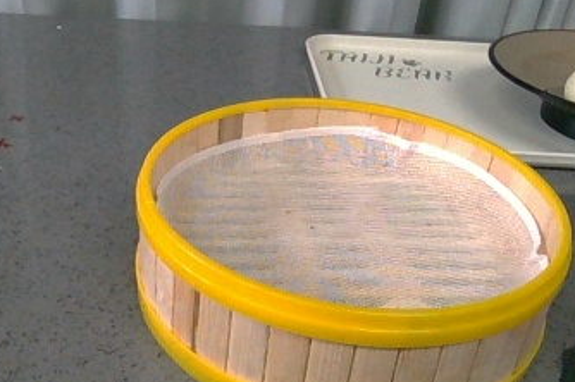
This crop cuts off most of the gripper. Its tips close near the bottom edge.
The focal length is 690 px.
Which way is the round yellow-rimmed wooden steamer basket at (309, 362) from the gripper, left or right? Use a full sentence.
Relative to the gripper, the round yellow-rimmed wooden steamer basket is on the right.

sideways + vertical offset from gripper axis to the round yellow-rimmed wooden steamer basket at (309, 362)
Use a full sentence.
To line the gripper up with the round yellow-rimmed wooden steamer basket at (309, 362) in its own frame, it should move 0.033 m to the right and 0.120 m down.

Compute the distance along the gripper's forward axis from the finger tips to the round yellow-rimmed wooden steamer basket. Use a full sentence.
Along where the gripper points, the separation between its tips and the round yellow-rimmed wooden steamer basket is 0.138 m.

